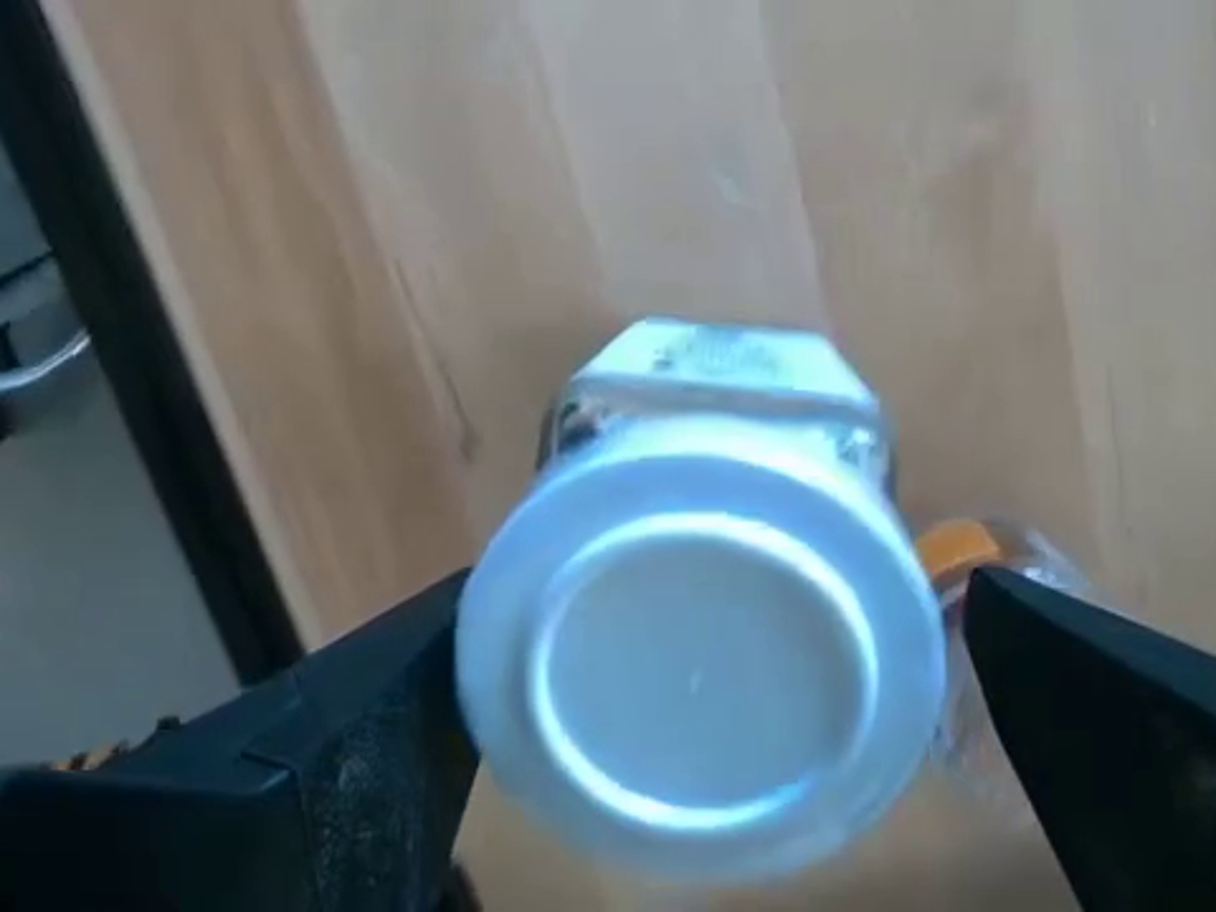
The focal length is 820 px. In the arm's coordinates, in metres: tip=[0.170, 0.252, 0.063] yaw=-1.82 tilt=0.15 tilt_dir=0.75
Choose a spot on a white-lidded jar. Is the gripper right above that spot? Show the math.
White-lidded jar: pixel (697, 644)
Spot straight below the gripper: (740, 601)
Gap right in the image ≈ -0.003 m
Gap up in the image ≈ 0.011 m (measured in the arm's xy plane; from this camera angle, the point appears below the landing spot)
Image right, in the arm's axes = (cos(yaw), sin(yaw)) = (cos(-1.82), sin(-1.82)) = (-0.247, -0.969)
Image up, in the arm's axes = (-sin(yaw), cos(yaw)) = (0.969, -0.247)
Move = gap right × image right + gap up × image up = -0.003 × (-0.247, -0.969) + 0.011 × (0.969, -0.247) = (0.011, 0.000) m
Target = tip + move = (0.170, 0.252) + (0.011, 0.000) = (0.181, 0.252) m
Distance to move = √(0.011² + 0.000²) = 0.011 m
Lined up (within 0.02 m)? 0.011 < 0.02, so yes
